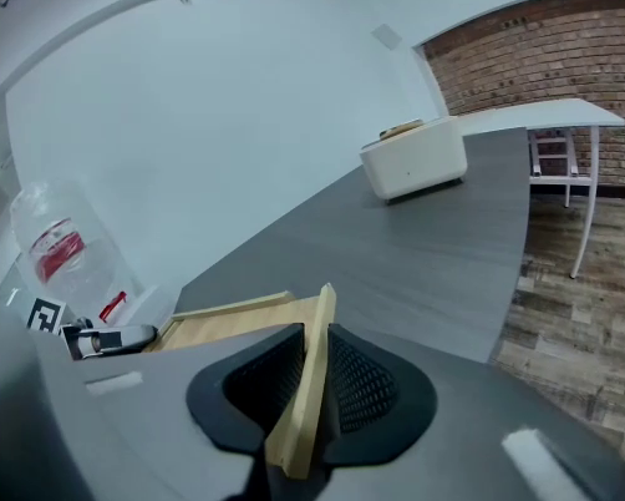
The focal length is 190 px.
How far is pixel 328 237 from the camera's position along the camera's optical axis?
0.409 metres

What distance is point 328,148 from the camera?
870mm

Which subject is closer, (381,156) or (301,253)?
(381,156)

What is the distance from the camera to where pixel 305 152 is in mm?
819

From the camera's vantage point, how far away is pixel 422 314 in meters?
0.157

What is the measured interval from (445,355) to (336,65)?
1330 mm

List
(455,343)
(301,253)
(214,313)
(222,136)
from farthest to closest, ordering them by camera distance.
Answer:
(222,136)
(301,253)
(214,313)
(455,343)

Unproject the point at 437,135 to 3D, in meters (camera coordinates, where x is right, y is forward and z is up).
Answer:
(0.228, 0.268, 0.209)

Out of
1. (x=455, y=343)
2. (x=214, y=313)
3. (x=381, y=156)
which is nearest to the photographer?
(x=455, y=343)

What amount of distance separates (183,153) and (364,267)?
75.6 centimetres

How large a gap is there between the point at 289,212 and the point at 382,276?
0.634 m

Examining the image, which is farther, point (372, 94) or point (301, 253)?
point (372, 94)

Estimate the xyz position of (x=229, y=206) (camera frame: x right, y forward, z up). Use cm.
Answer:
(-33.2, 70.7, 17.4)

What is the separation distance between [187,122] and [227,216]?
0.409m

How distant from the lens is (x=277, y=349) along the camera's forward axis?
87mm

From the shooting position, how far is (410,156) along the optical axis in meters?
0.307

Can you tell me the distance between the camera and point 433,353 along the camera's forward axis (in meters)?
0.124

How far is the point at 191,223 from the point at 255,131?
46.1 cm

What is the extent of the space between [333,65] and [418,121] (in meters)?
0.885

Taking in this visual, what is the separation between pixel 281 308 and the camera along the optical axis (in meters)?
0.151

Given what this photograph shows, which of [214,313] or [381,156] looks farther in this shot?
[381,156]

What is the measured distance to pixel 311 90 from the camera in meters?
0.768

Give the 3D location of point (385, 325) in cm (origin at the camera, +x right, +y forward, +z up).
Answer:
(7.0, 17.0, -7.4)
